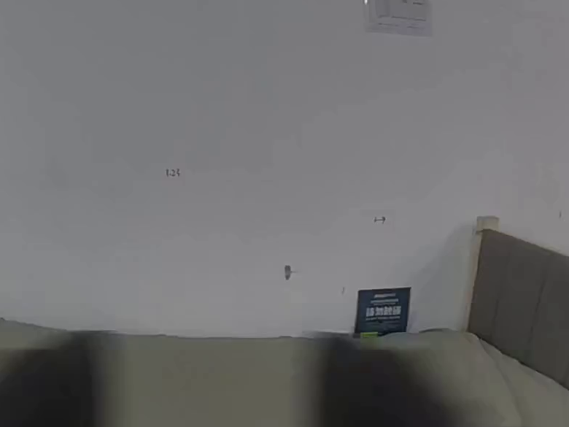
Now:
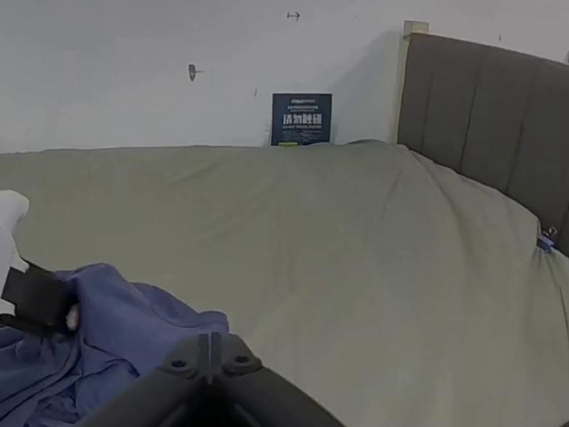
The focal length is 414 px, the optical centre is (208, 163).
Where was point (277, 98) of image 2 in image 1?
[362, 294]
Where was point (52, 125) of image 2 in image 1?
[154, 311]
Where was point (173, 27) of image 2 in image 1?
[273, 230]
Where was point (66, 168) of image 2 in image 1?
[174, 359]
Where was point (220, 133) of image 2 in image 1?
[309, 325]
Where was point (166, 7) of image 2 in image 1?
[267, 212]
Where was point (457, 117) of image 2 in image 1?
[524, 313]
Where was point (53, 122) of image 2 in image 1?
[156, 307]
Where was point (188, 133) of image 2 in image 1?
[280, 324]
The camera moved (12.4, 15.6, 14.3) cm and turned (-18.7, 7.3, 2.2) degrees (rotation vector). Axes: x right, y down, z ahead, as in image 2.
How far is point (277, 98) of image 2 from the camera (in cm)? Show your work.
Match in image 1: (362, 294)
Lens distortion: too large to triangulate
Depth: about 113.3 cm
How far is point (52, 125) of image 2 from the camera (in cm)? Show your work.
Match in image 1: (154, 311)
Lens distortion: too large to triangulate
Depth: about 109.3 cm
